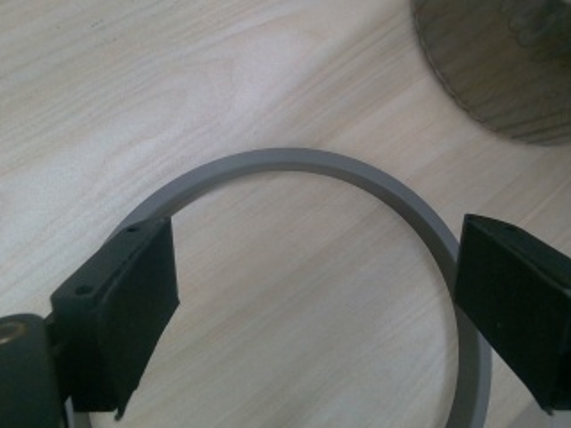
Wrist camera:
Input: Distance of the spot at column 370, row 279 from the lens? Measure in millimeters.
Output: 209 mm
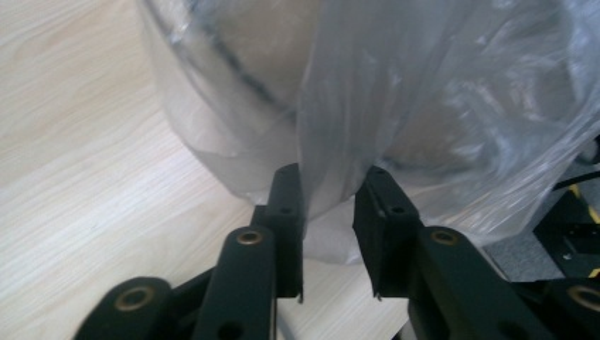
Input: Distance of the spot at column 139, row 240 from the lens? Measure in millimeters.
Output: 309 mm
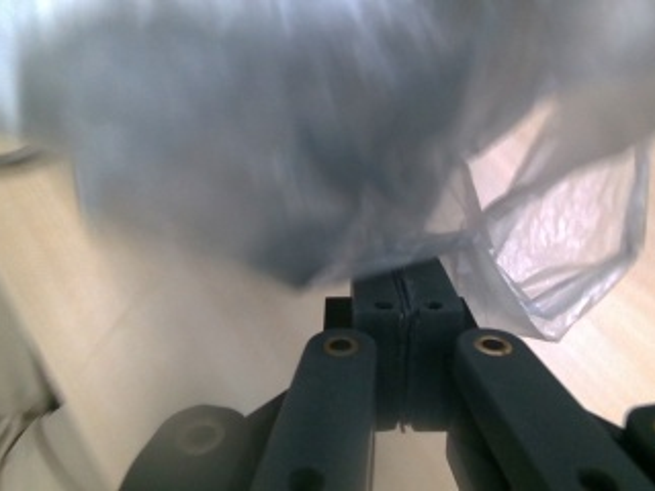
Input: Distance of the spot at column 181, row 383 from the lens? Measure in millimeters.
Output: 313 mm
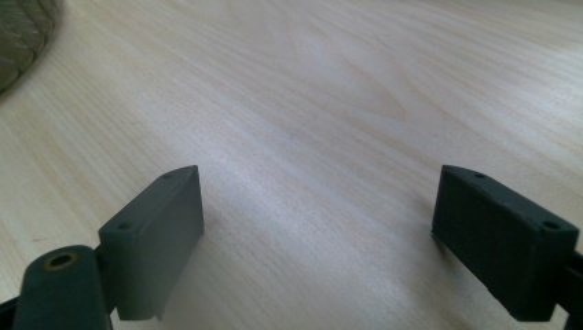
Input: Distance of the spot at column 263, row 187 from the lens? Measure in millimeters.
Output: 110 mm
